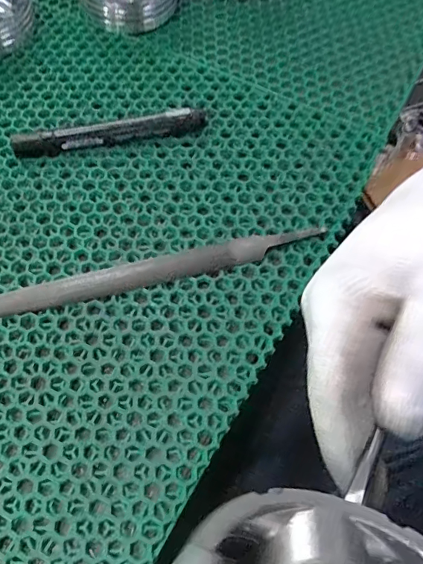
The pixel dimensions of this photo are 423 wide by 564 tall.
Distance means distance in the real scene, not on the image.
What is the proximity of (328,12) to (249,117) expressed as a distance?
15.6 centimetres

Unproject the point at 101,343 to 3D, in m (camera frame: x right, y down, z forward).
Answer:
(-0.071, 0.041, 0.289)

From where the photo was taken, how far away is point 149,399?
0.887 feet

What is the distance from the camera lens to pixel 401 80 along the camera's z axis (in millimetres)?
435

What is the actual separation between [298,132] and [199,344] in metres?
0.192

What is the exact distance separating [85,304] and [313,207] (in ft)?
0.573

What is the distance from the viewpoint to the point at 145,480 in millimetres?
245

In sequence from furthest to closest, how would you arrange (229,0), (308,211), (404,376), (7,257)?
(229,0) > (308,211) > (7,257) > (404,376)

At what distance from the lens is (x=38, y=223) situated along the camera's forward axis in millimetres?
333

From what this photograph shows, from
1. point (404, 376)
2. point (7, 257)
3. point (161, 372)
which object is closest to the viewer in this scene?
point (404, 376)

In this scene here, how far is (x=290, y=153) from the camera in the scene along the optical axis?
1.239ft

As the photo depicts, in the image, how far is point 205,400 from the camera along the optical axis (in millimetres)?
273

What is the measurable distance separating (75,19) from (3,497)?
411 millimetres

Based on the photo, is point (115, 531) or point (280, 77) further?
point (280, 77)

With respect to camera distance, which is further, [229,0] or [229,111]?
[229,0]

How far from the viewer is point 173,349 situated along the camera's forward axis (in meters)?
0.288

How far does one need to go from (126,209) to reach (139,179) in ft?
0.097

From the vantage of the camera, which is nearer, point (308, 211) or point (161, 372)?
point (161, 372)

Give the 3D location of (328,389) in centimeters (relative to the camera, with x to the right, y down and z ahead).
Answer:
(4.1, 4.0, 16.7)

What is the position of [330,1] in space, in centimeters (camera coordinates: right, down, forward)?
(10.2, -24.3, 49.1)

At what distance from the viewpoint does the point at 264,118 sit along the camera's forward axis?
0.395 m

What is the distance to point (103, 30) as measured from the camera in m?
0.444

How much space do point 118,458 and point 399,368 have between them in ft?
0.532
